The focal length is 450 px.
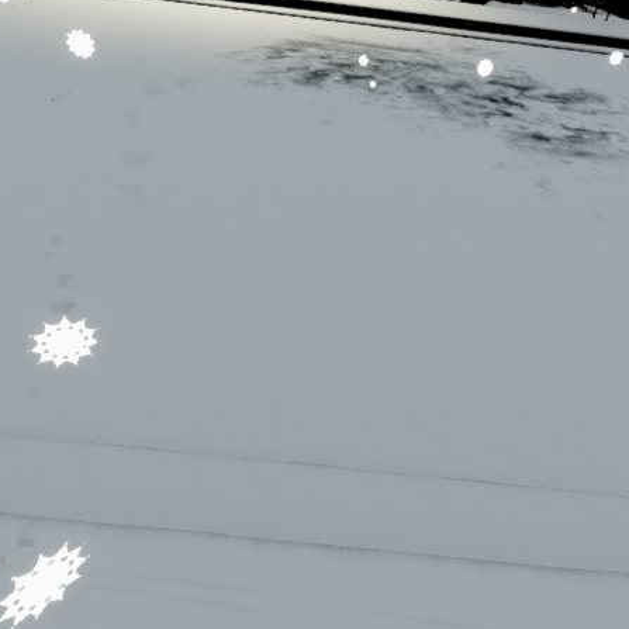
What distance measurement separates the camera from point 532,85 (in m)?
6.94

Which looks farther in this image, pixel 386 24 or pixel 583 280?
pixel 386 24

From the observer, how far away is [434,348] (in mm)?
2346

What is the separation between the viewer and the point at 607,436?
188 cm

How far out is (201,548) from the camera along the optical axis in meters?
1.24

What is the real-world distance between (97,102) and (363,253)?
3.70 metres

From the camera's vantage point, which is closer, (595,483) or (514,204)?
(595,483)

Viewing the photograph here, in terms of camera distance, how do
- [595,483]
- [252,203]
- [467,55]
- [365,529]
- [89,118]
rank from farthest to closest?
[467,55] > [89,118] > [252,203] > [595,483] > [365,529]

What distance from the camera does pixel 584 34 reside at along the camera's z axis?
959 cm

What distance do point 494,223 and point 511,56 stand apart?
22.5 ft

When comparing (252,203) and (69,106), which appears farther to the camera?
(69,106)

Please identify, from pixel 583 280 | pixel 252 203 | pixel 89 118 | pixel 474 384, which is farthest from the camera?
pixel 89 118

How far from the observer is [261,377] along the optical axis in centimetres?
216

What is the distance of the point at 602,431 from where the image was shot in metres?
1.91

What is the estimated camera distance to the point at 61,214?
3266mm

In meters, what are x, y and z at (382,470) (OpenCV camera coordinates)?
(0.28, 0.64, 1.76)

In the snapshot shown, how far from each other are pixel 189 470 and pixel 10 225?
7.60 ft

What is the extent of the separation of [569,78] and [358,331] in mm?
7644

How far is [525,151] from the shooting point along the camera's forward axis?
466 cm

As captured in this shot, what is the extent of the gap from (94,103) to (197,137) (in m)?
1.34

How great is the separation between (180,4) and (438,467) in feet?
36.6

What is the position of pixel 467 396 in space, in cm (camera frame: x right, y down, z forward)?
(75, 40, 208)

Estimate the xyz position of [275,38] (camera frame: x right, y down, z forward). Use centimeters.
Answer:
(-60, -462, 817)
